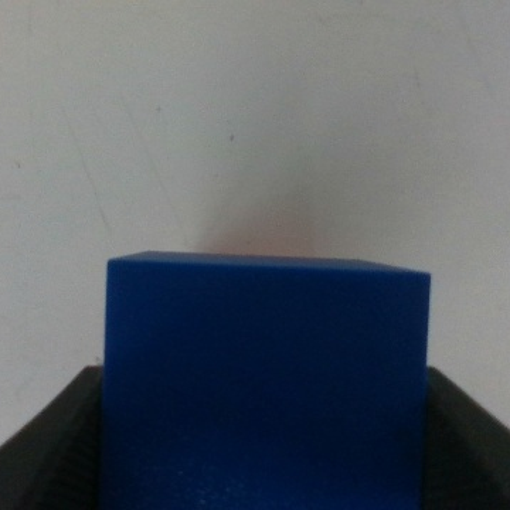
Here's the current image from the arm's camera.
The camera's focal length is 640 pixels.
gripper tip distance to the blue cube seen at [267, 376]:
0.021 meters.
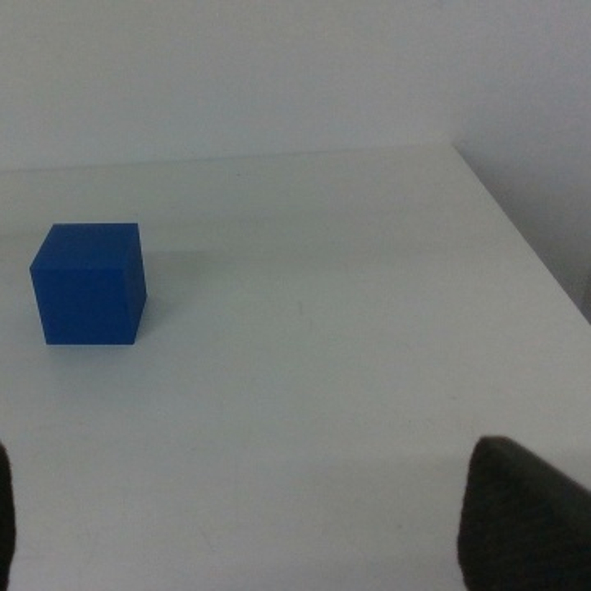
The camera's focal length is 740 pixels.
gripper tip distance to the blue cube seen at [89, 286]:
0.279 meters.
